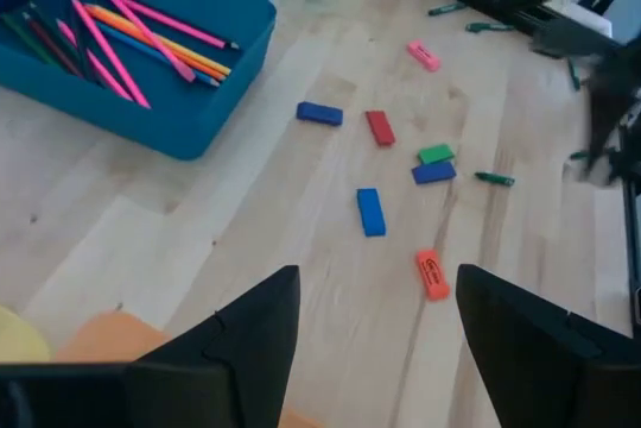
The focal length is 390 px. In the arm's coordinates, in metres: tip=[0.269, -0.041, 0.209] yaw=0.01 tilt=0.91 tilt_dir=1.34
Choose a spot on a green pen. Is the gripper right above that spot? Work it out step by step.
Green pen: pixel (489, 177)
Where the gripper would land: (277, 380)
Offset right in the picture ≈ 0.223 m
Offset up in the picture ≈ 0.222 m
Picture right, in the arm's axes = (cos(yaw), sin(yaw)) = (cos(0.01), sin(0.01)) = (1.000, 0.010)
Picture up, in the arm's axes = (-sin(yaw), cos(yaw)) = (-0.010, 1.000)
Move = offset right * picture right + offset up * picture up = 0.223 * (1.000, 0.010) + 0.222 * (-0.010, 1.000) = (0.221, 0.224) m
Target = tip + move = (0.269, -0.041) + (0.221, 0.224) = (0.490, 0.183) m
Distance to move = sqrt(0.221^2 + 0.224^2) = 0.315 m
Lined up (within 0.02 m)? 0.315 >= 0.02, so no
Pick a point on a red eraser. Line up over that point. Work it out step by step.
Red eraser: pixel (375, 117)
Where the gripper would land: (277, 380)
Offset right in the picture ≈ 0.086 m
Offset up in the picture ≈ 0.280 m
Picture right, in the arm's axes = (cos(yaw), sin(yaw)) = (cos(0.01), sin(0.01)) = (1.000, 0.010)
Picture up, in the arm's axes = (-sin(yaw), cos(yaw)) = (-0.010, 1.000)
Move = offset right * picture right + offset up * picture up = 0.086 * (1.000, 0.010) + 0.280 * (-0.010, 1.000) = (0.083, 0.281) m
Target = tip + move = (0.269, -0.041) + (0.083, 0.281) = (0.352, 0.240) m
Distance to move = sqrt(0.083^2 + 0.281^2) = 0.293 m
Lined up before moving (within 0.02 m)? 0.293 >= 0.02, so no
